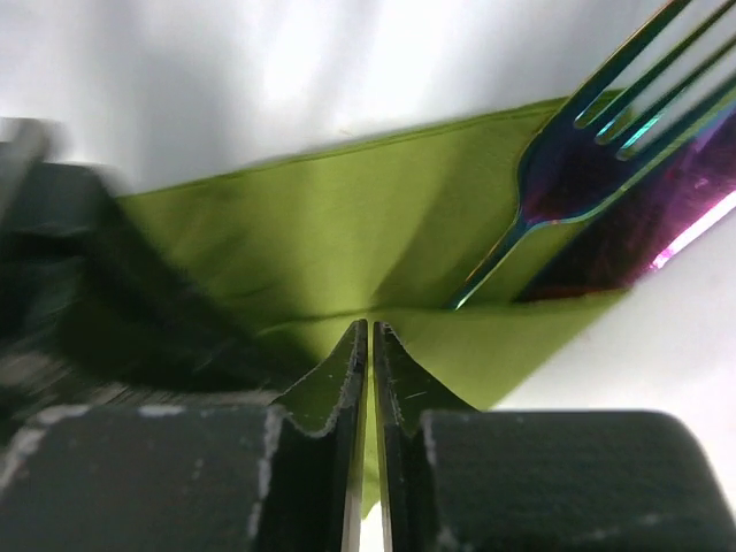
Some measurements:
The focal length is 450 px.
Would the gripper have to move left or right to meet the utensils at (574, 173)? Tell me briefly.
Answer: With the gripper as reference, the utensils at (574, 173) sits to the right.
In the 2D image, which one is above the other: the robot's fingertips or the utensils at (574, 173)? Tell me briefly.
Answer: In the 2D image, the utensils at (574, 173) is above the robot's fingertips.
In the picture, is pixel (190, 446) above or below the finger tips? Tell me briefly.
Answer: In the picture, pixel (190, 446) is below the finger tips.
